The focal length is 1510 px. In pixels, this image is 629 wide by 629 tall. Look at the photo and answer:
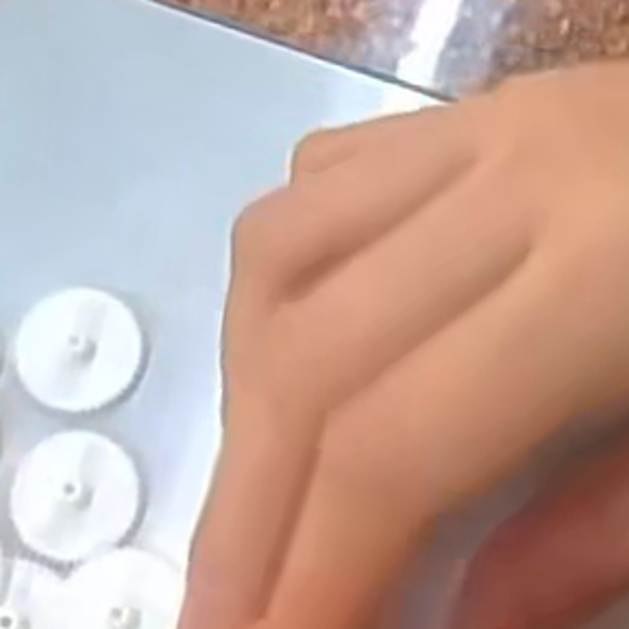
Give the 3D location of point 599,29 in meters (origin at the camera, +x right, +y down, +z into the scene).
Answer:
(0.053, -0.053, 0.279)

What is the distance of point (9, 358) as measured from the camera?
0.261 m

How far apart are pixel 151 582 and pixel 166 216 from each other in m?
0.068

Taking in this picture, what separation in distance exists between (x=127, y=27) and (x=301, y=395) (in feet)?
0.337

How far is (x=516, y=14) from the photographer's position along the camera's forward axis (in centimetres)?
28.1

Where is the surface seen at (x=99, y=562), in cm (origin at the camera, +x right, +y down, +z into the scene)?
(-3.5, 4.0, 24.6)

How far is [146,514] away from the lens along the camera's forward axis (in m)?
0.248

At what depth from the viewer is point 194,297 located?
26.9 centimetres

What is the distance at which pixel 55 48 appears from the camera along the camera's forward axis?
280 mm

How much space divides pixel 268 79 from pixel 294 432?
92 mm

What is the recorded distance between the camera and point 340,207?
22.1 cm

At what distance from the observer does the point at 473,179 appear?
0.212m

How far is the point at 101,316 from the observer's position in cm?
26.0

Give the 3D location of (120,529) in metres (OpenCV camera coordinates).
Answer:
(-0.031, 0.035, 0.247)

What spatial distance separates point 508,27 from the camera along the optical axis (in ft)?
0.918
